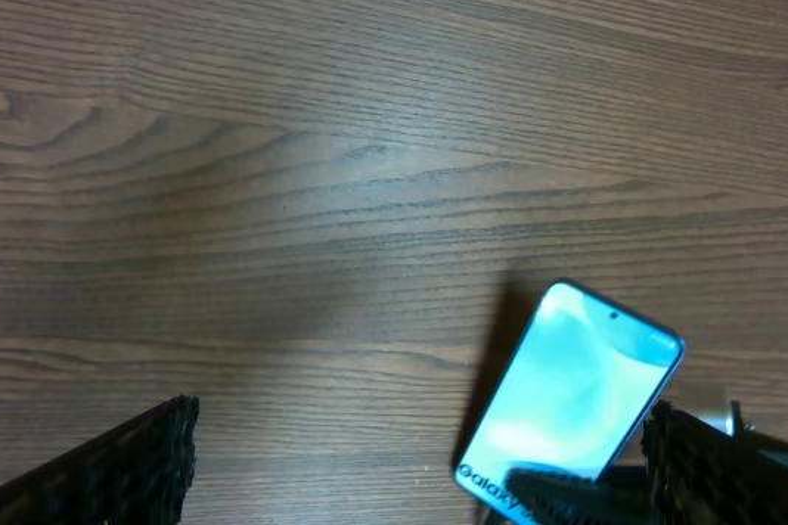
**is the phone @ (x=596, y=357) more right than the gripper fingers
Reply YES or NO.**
YES

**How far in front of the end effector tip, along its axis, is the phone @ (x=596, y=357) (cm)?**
approx. 14.0 centimeters

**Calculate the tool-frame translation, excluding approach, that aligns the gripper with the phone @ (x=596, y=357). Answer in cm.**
9.3 centimeters to the right / 9.0 centimeters down

